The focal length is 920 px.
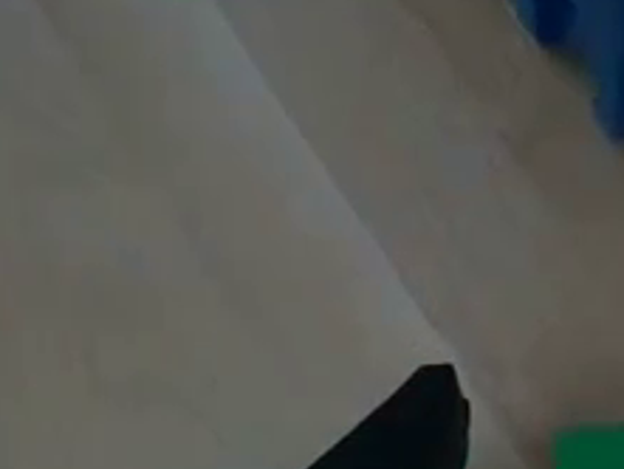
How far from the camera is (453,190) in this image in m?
0.243

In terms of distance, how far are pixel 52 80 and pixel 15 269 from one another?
5.5 centimetres

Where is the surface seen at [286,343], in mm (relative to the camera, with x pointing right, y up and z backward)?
(-6, -29, -249)

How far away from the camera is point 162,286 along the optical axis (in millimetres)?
262

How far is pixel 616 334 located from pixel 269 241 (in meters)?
0.096

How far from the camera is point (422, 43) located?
0.828ft

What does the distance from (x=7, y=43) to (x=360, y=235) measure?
12.1 cm

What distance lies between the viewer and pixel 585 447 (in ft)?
0.636

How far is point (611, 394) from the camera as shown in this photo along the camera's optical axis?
222mm

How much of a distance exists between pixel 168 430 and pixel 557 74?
0.141 m

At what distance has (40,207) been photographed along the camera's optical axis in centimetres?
27.6

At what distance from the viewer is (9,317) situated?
27.3 cm

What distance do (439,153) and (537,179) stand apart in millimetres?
28

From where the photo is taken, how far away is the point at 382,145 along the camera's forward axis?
251 millimetres

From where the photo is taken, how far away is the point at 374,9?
0.258m

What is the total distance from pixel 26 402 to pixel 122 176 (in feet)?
0.219

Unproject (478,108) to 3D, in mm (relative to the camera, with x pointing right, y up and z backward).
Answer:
(45, 34, -245)

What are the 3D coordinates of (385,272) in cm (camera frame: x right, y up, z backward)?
(2.0, -1.0, -24.4)
